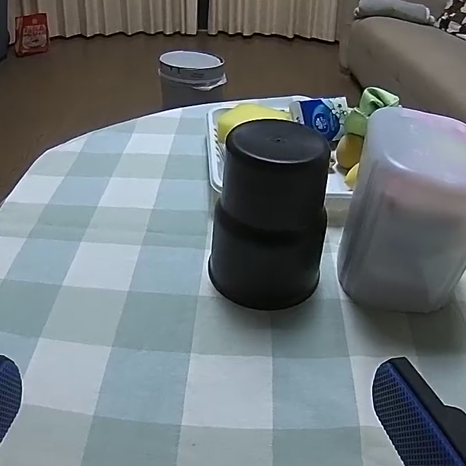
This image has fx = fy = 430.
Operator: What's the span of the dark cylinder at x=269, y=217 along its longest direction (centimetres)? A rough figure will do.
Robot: About 13 centimetres
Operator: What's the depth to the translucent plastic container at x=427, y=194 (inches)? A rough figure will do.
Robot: About 9 inches
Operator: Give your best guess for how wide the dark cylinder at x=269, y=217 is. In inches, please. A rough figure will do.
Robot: About 3 inches
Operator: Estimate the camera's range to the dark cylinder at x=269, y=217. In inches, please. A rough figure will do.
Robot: About 10 inches
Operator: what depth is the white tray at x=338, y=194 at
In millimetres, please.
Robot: About 364 millimetres
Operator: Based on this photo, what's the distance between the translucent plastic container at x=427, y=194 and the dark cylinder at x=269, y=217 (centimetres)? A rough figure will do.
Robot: About 10 centimetres
